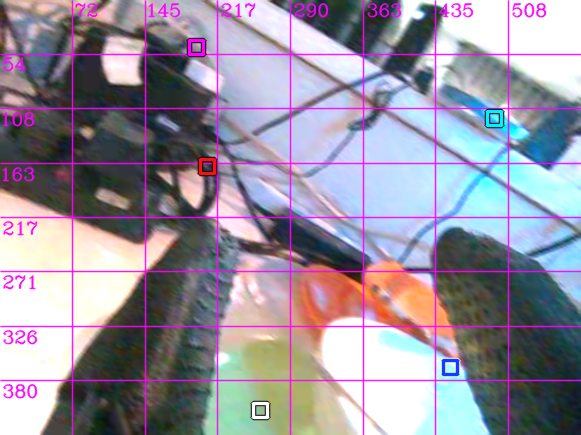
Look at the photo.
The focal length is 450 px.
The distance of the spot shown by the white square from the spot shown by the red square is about 248 millimetres.
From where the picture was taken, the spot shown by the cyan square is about 470 millimetres away.
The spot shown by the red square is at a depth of 417 millimetres.
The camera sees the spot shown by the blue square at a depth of 274 millimetres.
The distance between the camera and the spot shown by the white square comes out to 228 millimetres.
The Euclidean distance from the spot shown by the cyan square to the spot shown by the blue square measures 305 millimetres.
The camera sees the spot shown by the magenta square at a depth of 589 millimetres.
